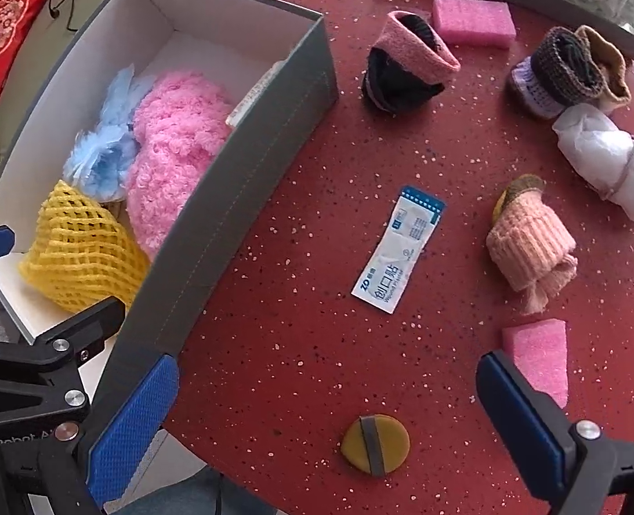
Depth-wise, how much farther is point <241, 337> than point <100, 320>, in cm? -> 13.0
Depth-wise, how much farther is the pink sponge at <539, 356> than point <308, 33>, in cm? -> 3.8
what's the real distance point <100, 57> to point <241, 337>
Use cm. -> 27.0
